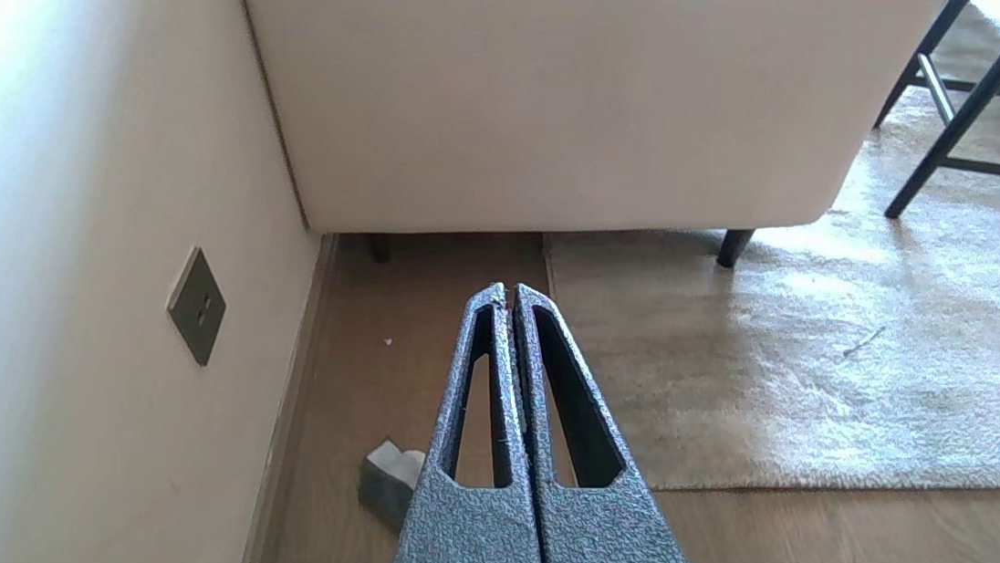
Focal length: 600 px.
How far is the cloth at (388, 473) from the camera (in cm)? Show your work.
Physical size: about 9.8 cm
Edges: (374, 514), (398, 448)
Apparent size = sqrt((398 - 374)^2 + (514 - 448)^2) = 70 px
Depth = focal length * physical size / apparent size = 600 * 9.8 / 70 = 84.0 cm
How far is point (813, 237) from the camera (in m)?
1.151
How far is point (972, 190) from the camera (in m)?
1.243
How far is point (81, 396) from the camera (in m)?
0.401
